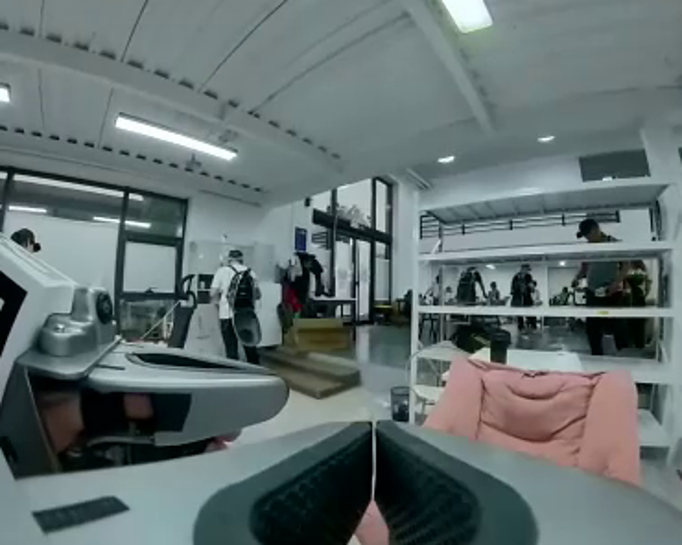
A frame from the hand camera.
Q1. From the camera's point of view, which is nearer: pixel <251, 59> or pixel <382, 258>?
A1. Of pixel <251, 59> and pixel <382, 258>, the lower depth value goes to pixel <251, 59>.

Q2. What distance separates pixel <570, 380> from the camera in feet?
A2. In this image, the depth of pixel <570, 380> is roughly 2.3ft.

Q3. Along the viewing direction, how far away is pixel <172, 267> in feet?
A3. From the look of it, pixel <172, 267> is 13.5ft from the camera.

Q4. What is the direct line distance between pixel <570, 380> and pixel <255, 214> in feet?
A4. A straight line from pixel <570, 380> to pixel <255, 214> would be 16.0ft long.

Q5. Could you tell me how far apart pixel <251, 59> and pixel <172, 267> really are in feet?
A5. The distance from pixel <251, 59> to pixel <172, 267> is 10.9ft.

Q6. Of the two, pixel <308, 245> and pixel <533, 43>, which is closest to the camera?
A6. For pixel <308, 245> versus pixel <533, 43>, closer to the camera is pixel <533, 43>.

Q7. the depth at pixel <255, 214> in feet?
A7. The distance between the lens and pixel <255, 214> is 15.8ft.

